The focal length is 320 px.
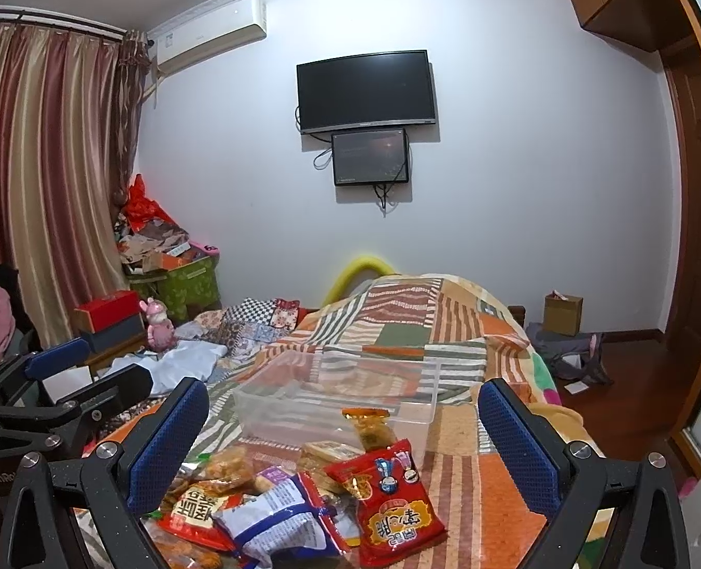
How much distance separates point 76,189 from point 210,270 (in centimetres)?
105.1

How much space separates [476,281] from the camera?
170.4cm

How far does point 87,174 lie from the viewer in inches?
53.68

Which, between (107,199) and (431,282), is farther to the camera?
(107,199)

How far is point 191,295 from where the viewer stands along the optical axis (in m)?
1.703

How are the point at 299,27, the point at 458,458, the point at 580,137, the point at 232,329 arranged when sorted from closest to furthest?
1. the point at 458,458
2. the point at 232,329
3. the point at 580,137
4. the point at 299,27

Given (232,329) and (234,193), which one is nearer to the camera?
(232,329)

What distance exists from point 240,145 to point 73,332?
1485mm

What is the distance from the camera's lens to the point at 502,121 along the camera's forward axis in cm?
142.4

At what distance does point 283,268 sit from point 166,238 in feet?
2.830

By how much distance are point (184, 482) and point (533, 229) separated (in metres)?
1.832

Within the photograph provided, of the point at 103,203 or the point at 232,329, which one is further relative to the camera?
the point at 103,203

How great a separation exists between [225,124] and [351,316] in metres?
1.624

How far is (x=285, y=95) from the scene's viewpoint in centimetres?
161.5

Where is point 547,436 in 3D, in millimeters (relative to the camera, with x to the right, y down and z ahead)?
(56, 42, 71)

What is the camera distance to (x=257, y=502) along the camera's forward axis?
0.213 metres

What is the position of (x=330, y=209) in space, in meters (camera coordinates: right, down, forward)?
(-0.114, -0.420, 1.764)

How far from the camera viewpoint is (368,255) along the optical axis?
70.56 inches

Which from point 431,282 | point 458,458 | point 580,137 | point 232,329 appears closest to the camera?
point 458,458

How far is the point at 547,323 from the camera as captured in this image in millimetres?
1412

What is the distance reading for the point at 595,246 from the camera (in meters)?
1.484

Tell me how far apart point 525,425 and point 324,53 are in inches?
78.42

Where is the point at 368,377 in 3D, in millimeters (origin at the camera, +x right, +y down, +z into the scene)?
(33, 166, 555)
